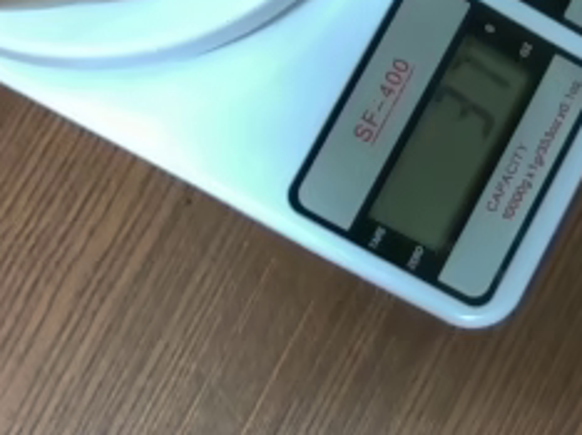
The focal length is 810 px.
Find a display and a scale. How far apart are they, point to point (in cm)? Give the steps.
Display: at (426, 197), depth ≈ 19.7 cm
Scale: at (371, 73), depth ≈ 19.7 cm
Gap in the image plane ≈ 3.3 cm
Depth gap = 19.7 - 19.7 = 0.0 cm
Total distance = sqrt(gap in the image plane^2 + depth gap^2) = sqrt(3.3^2 + 0.0^2) = 3.3 cm
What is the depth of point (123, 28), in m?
0.183
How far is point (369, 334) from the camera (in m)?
0.214
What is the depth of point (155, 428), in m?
0.212
